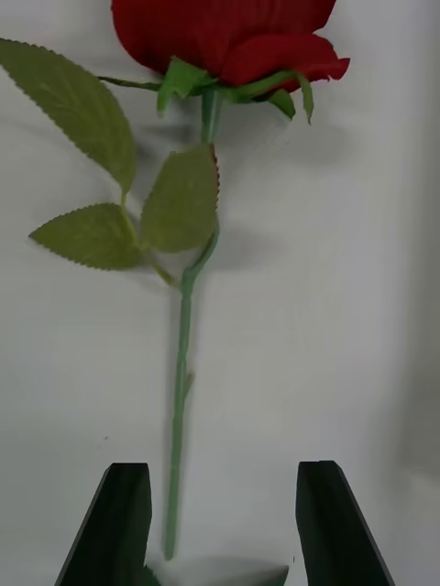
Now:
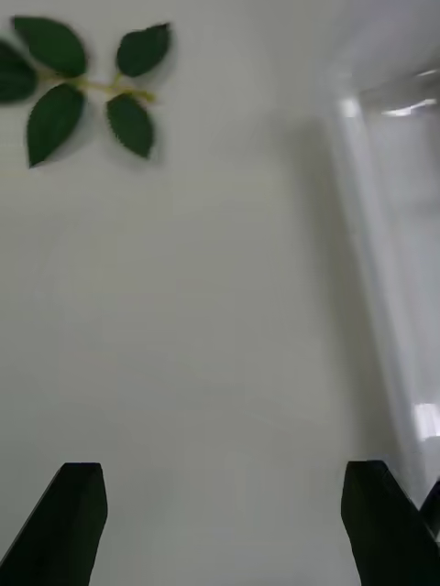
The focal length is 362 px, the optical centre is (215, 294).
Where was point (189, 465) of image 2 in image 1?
[144, 358]
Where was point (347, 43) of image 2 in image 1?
out of view
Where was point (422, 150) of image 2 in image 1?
out of view
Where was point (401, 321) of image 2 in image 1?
out of view
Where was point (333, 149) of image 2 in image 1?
out of view
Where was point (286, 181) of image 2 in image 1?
out of view
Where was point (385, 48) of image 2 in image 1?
out of view
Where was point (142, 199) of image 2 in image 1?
out of view
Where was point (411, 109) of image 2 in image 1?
out of view
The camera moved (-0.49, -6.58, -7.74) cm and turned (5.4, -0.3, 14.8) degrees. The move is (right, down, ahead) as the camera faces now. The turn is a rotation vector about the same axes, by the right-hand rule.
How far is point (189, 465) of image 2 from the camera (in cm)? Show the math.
In image 1: (144, 358)
Lens distortion: small
With the camera's turn undone = (144, 358) rotated by (-5.4, 0.3, -14.8) degrees = (168, 410)
Shift in y = 410 - 465 = -55 px
Pixels from centre = 410 - 294 = 116 px
Depth = (focal length · move down - pixels from centre · move ahead) / shift = (362 · (-6.58) - 116 · (-7.74)) / (-55) = (-2381.96 - (-897.84)) / (-55) = -1484.12 / (-55) = 27.0 cm
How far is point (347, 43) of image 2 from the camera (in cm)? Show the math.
In image 1: out of view, so can't triangulate
Depth ≈ 23.0 cm
